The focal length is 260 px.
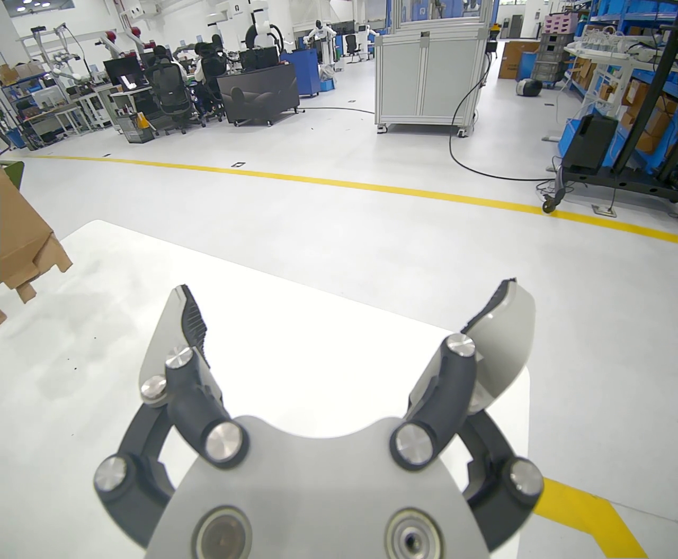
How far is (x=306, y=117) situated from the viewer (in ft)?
11.147

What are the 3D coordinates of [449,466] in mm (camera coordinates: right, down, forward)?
(107, 183, 221)

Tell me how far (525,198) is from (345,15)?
20.396 ft

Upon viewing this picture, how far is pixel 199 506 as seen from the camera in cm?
4.6

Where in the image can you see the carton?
(24, 244)

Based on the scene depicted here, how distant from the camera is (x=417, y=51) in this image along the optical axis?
2.138m

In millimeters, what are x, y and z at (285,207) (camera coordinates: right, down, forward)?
(-337, -429, 1787)

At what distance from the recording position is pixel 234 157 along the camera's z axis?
2535 mm

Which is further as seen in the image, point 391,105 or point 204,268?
point 391,105

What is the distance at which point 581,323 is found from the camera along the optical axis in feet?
3.042

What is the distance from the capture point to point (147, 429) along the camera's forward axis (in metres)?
0.067

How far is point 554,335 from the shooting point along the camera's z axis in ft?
2.978

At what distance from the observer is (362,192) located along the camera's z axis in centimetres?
184.7

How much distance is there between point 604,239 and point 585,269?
328 mm

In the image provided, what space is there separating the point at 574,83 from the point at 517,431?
222.94 inches

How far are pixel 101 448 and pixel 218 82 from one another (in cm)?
335.3

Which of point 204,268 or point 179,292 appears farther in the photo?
point 204,268
